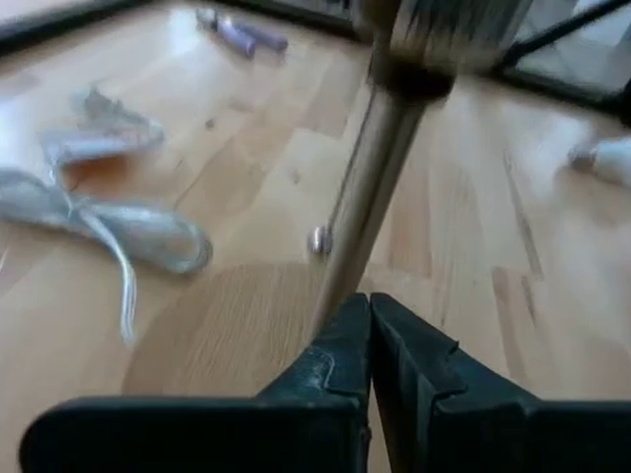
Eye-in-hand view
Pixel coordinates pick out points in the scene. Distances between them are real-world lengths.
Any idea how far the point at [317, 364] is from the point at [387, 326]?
roughly 23 mm
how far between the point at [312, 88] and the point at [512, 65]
It comes to 350 mm.
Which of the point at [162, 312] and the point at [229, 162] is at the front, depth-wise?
The nearer one is the point at [162, 312].
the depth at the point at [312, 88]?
The depth is 471 mm.
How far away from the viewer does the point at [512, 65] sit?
About 626 mm.
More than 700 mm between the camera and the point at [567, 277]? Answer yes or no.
No
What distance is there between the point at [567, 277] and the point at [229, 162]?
roughly 266 mm
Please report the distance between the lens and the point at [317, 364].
About 74 mm from the camera.
